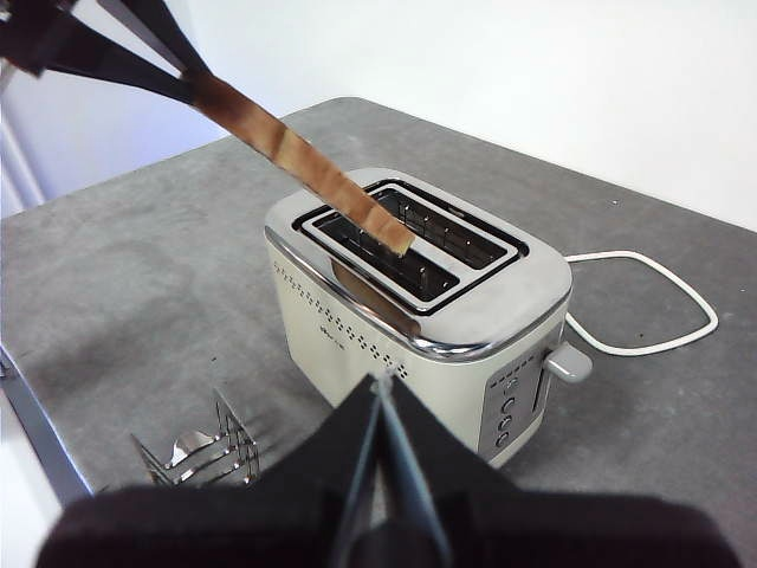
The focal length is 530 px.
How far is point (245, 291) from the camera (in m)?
0.651
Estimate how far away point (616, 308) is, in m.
0.608
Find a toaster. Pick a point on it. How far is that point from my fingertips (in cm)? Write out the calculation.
Where the fingertips would meet: pixel (387, 385), depth ≈ 13.4 cm
Toaster: pixel (390, 343), depth ≈ 35.0 cm
Forward = object depth − fingertip depth = 35.0 − 13.4 = 21.6 cm
Right of the fingertips ≈ 0.2 cm
Down from the fingertips ≈ 1.5 cm
Total distance = √(forward² + right² + down²) = √(21.6² + 0.2² + 1.5²) = 21.7 cm
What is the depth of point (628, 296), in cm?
62.1
